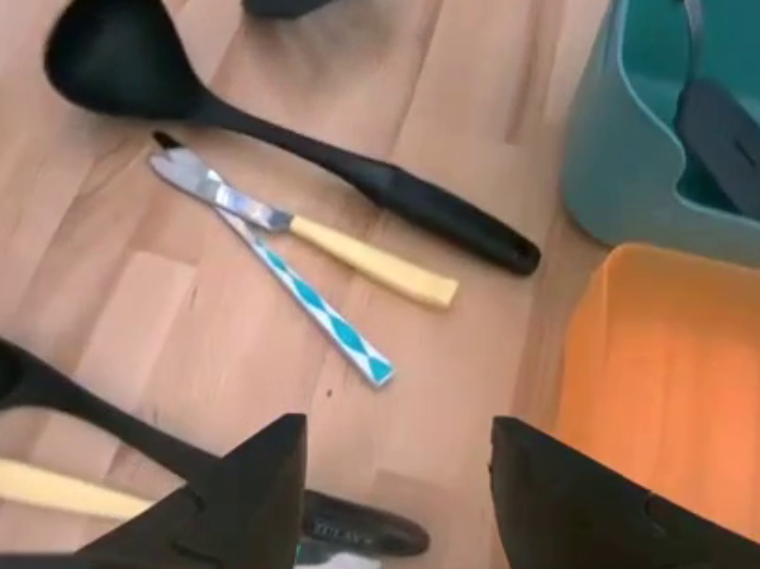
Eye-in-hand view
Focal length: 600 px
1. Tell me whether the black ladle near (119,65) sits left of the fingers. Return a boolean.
True
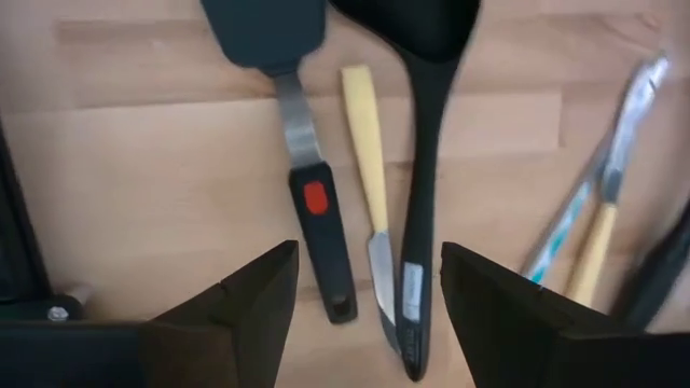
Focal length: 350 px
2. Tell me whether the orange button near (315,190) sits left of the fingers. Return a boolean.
True
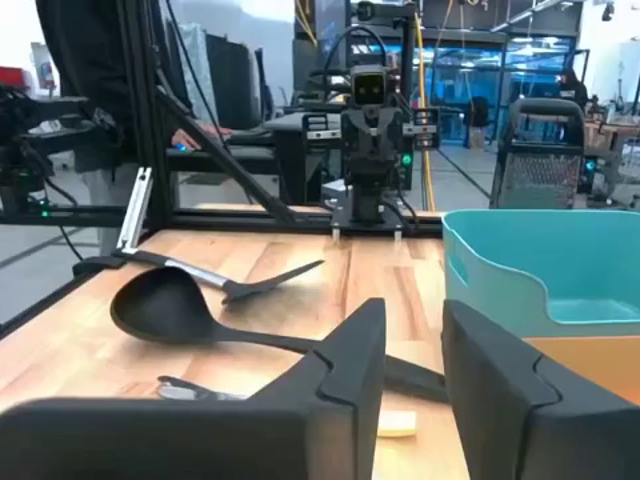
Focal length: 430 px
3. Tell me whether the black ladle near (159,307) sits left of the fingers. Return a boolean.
True
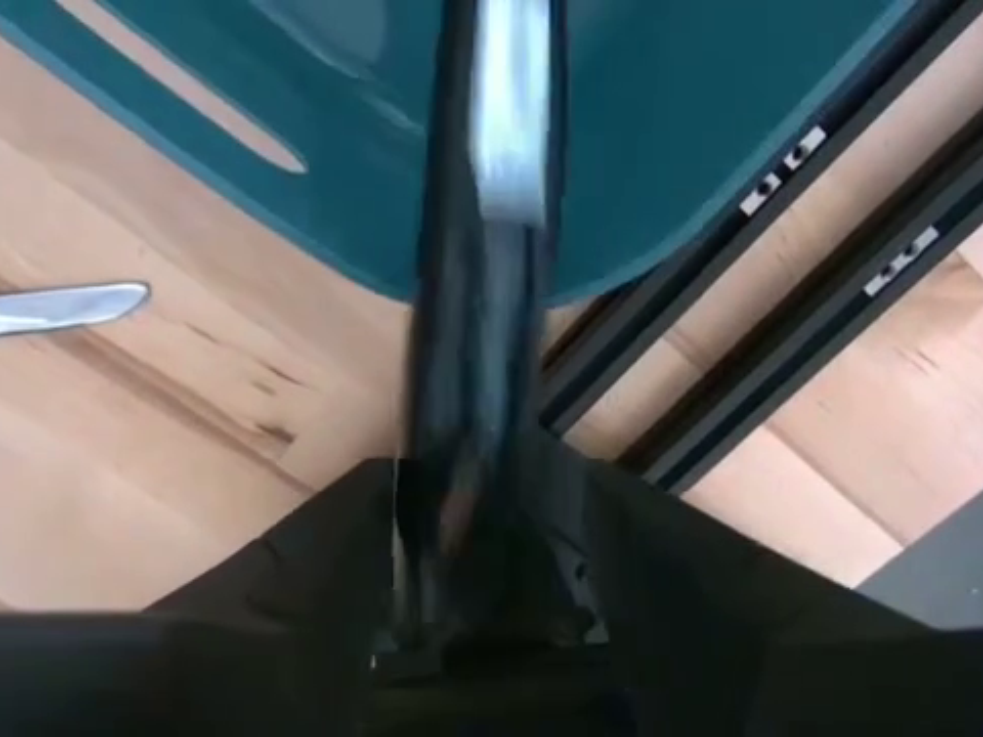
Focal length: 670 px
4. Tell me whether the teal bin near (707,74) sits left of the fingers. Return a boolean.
False
